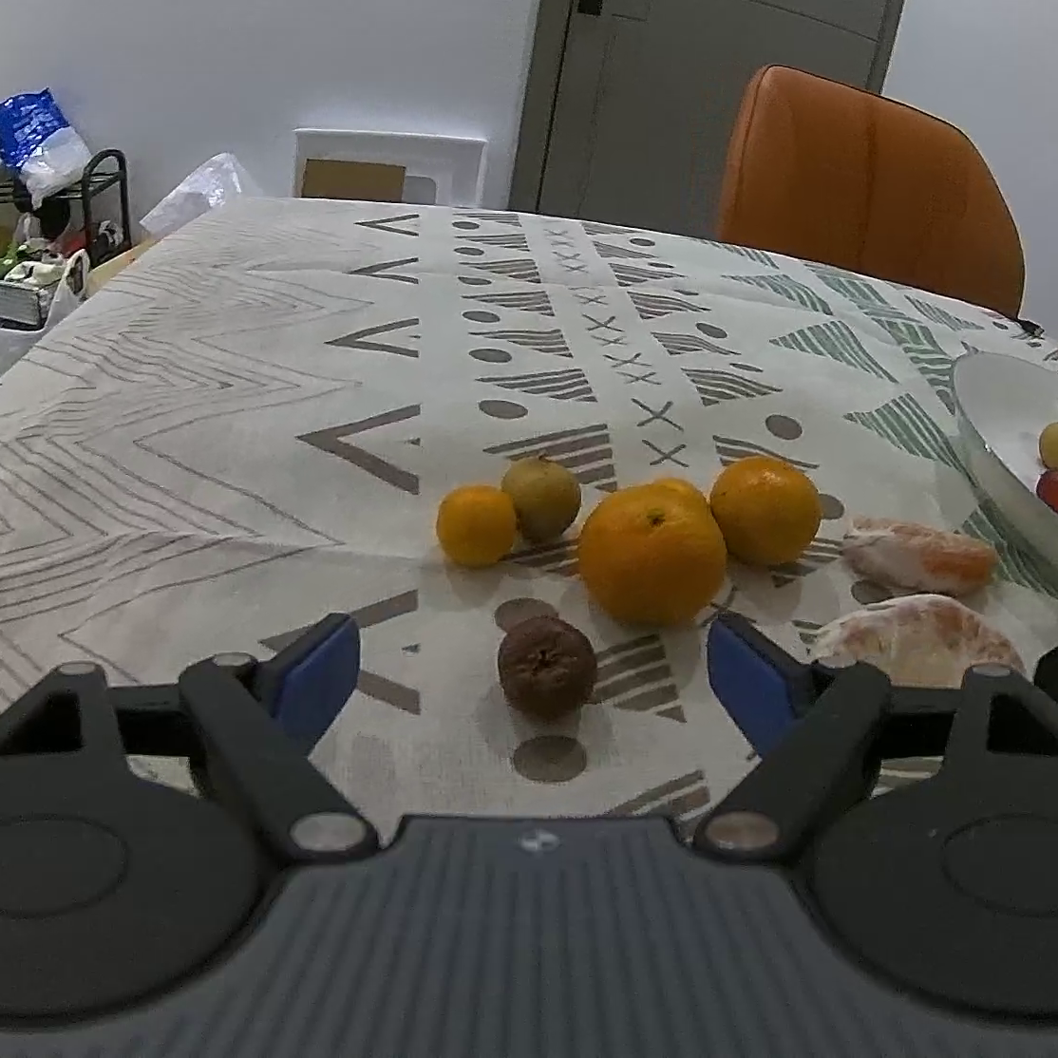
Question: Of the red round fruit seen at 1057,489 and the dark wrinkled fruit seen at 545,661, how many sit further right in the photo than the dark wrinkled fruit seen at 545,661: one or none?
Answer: one

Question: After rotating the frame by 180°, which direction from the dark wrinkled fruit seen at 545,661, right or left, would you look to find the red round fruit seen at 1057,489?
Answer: left

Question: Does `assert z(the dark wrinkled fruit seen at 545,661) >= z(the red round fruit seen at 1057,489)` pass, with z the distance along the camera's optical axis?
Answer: no

